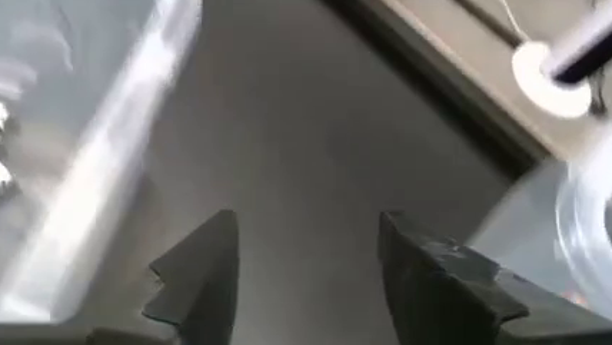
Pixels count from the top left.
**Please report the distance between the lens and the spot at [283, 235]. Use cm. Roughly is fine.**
Its depth is about 30 cm.

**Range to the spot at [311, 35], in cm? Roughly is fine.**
The camera is 38 cm from the spot at [311, 35].

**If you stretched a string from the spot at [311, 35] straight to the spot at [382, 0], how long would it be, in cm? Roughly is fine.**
Approximately 7 cm.

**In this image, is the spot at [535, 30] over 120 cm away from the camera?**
Yes.

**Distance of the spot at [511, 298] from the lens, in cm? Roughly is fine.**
That's 7 cm.

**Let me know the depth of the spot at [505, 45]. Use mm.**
It's roughly 1835 mm from the lens.

